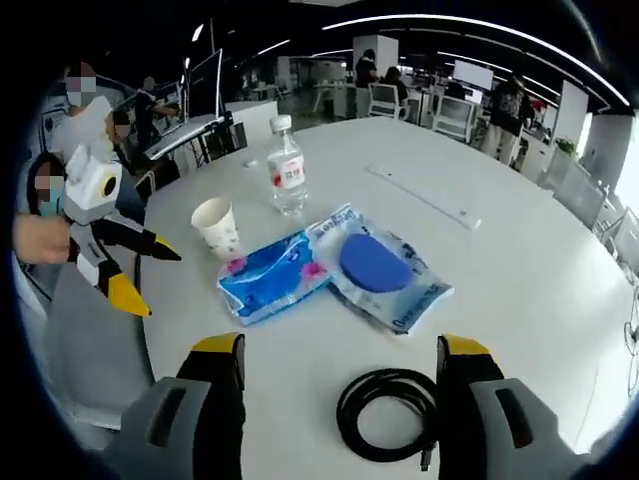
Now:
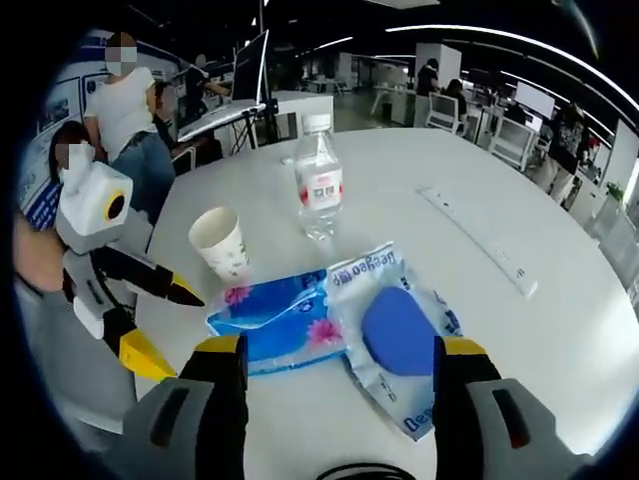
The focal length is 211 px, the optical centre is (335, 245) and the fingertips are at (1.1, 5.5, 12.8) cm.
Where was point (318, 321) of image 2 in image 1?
[306, 264]
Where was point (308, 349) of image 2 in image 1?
[302, 286]
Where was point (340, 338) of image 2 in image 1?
[326, 272]
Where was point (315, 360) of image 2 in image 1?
[309, 293]
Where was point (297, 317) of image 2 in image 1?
[289, 265]
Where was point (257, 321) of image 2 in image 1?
[258, 272]
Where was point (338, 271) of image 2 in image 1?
[313, 230]
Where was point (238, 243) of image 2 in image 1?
[232, 222]
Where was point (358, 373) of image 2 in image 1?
[346, 294]
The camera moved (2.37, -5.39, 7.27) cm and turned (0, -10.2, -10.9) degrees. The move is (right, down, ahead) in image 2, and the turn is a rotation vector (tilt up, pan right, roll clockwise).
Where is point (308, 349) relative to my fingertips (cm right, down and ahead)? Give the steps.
In image 1: (302, 286)
Lens distortion: too large to triangulate
Estimated depth ≈ 18.2 cm
Right of the camera ≈ -2.6 cm
Down from the camera ≈ 9.9 cm
From the fingertips = (right, down, depth) - fingertips = (-2.6, 9.9, 18.2) - (1.1, 5.5, 12.8) = (-3.7, 4.4, 5.4) cm
If I closed now, would that point be between the fingertips? no
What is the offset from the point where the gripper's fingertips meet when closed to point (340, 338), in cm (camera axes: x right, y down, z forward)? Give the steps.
In image 1: (326, 272)
Lens distortion: too large to triangulate
Estimated depth ≈ 18.5 cm
Right of the camera ≈ 0.5 cm
Down from the camera ≈ 8.8 cm
From the fingertips = (right, down, depth) - fingertips = (0.5, 8.8, 18.5) - (1.1, 5.5, 12.8) = (-0.6, 3.3, 5.7) cm
If I closed now, would that point be between the fingertips? no
